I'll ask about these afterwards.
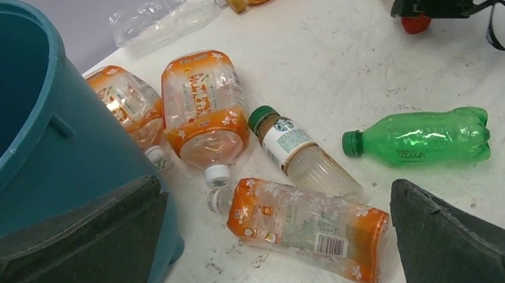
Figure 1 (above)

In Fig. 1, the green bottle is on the right.
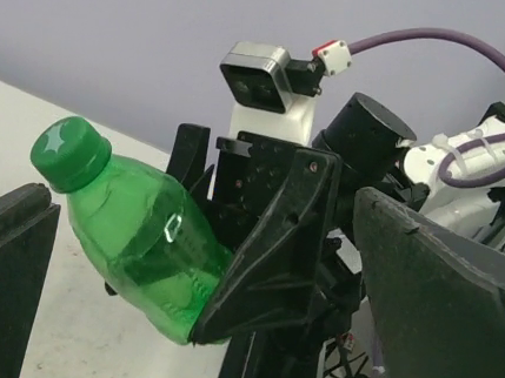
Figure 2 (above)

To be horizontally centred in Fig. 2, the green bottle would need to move right.
